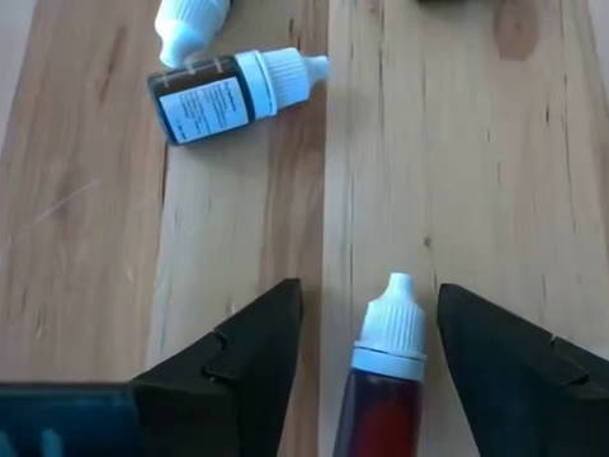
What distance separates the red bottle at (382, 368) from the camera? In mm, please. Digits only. 100
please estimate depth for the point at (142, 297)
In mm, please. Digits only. 115
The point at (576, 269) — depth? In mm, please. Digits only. 120
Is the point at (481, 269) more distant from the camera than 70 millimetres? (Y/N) Y
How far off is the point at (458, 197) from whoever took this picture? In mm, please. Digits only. 125
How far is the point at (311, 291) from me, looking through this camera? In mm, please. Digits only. 117
